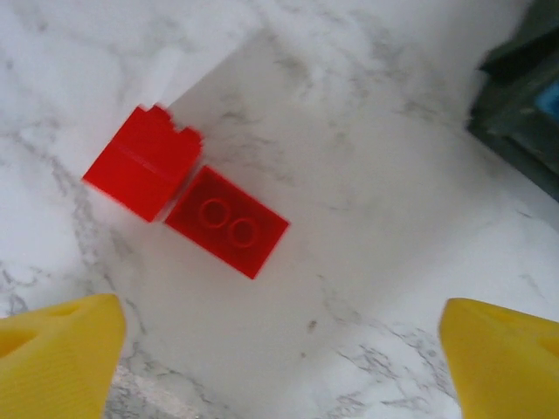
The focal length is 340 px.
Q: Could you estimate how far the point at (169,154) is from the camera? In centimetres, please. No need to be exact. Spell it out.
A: fourteen centimetres
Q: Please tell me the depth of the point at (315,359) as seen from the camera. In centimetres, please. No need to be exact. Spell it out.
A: nineteen centimetres
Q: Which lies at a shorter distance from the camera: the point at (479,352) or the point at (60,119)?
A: the point at (479,352)
